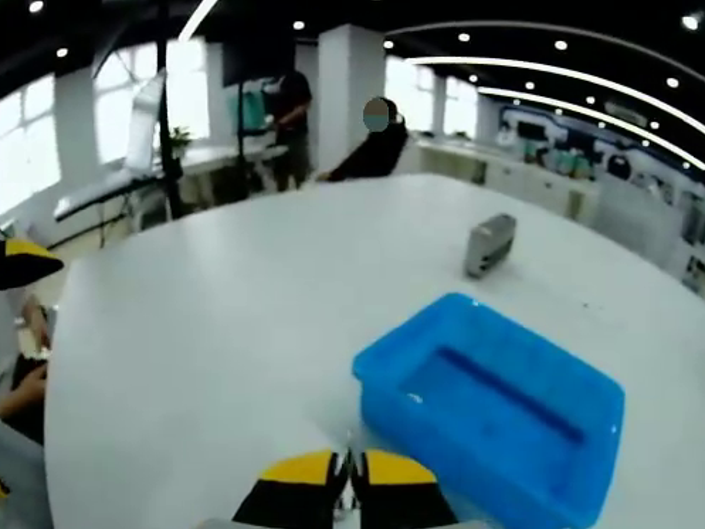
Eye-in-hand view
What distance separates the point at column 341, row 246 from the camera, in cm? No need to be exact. 44 centimeters.
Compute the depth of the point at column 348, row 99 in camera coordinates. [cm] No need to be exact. 298 centimeters.
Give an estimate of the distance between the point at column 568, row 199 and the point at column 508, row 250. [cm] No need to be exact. 214 centimeters.
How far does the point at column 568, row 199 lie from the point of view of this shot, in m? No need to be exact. 1.88 meters.
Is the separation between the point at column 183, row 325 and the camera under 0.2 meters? No.
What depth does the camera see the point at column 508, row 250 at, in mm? 413 millimeters.
